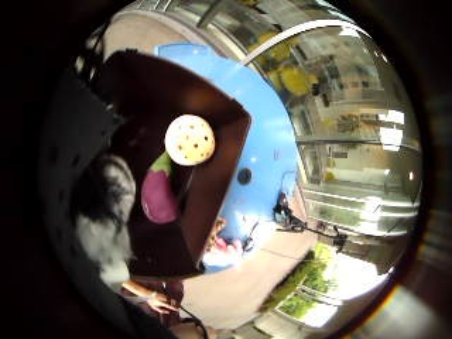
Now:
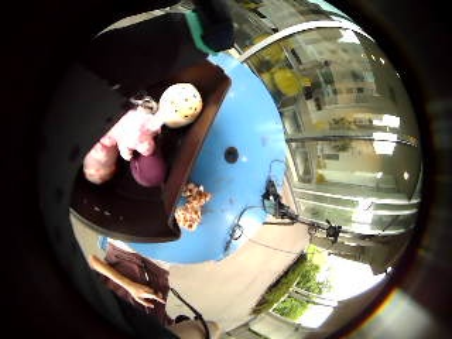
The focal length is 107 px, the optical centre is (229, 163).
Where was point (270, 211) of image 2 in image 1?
[281, 223]
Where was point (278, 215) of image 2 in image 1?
[289, 227]
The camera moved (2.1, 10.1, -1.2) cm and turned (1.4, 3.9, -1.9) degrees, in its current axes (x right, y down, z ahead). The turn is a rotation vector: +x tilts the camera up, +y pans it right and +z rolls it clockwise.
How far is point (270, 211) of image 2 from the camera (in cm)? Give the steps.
In image 1: (281, 223)
Lens distortion: too large to triangulate
Estimated depth ~ 59.6 cm
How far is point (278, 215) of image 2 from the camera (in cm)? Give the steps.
In image 1: (289, 227)
Lens distortion: too large to triangulate
Estimated depth ~ 54.0 cm
